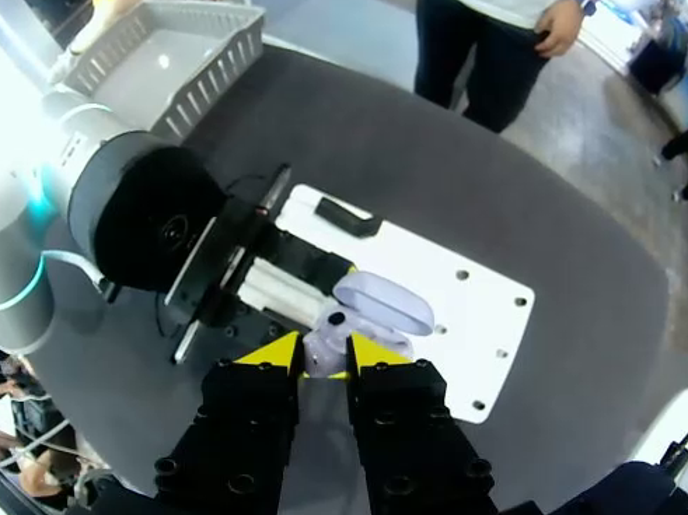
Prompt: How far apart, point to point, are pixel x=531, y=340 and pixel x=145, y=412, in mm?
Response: 455

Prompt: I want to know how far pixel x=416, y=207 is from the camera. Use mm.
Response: 305

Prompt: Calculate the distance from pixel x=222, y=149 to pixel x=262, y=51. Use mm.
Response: 178

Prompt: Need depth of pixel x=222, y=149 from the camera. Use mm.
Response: 317

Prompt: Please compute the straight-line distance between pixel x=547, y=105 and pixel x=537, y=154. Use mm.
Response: 371

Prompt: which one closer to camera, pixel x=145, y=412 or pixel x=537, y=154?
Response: pixel x=145, y=412

